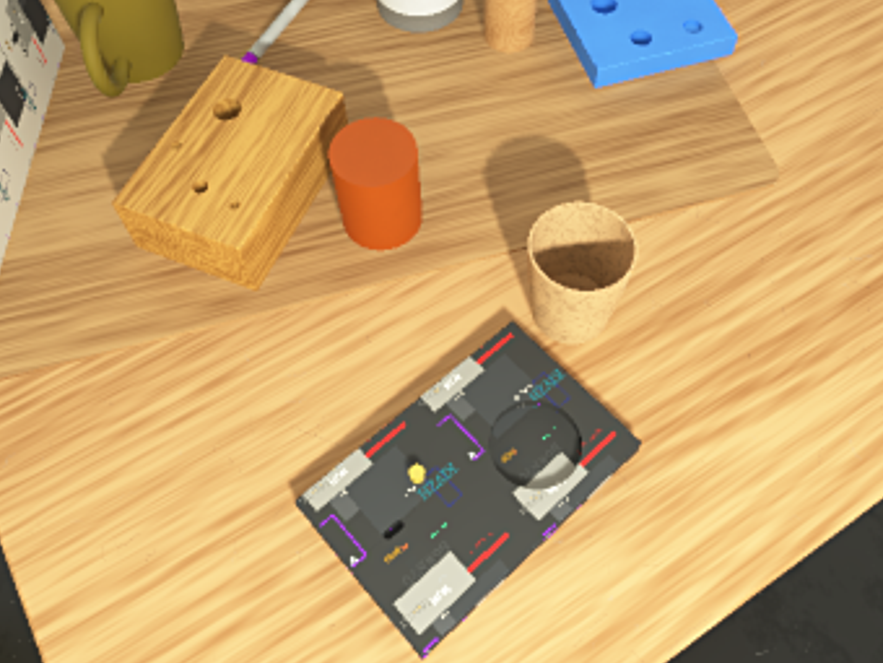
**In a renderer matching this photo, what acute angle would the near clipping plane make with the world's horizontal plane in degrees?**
28

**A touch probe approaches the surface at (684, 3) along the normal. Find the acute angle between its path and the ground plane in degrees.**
90

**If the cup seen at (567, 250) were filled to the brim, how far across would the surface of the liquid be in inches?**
2.0

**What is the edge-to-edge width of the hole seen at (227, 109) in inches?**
0.6

